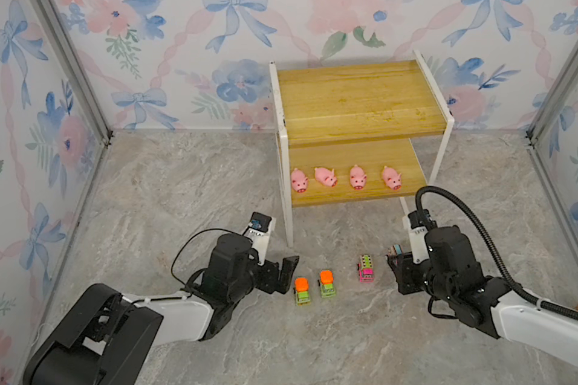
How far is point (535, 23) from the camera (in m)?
1.013
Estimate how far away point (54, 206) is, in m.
0.992
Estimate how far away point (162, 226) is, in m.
1.043
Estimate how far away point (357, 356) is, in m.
0.860
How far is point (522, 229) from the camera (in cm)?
103.8
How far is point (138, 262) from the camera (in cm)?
98.5
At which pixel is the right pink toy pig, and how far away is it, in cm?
(391, 177), 89.8 cm
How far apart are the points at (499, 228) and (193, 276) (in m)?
0.706
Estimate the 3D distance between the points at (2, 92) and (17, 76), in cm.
7.1
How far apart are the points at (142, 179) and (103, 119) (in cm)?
22.7
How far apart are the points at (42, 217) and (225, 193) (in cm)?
39.9
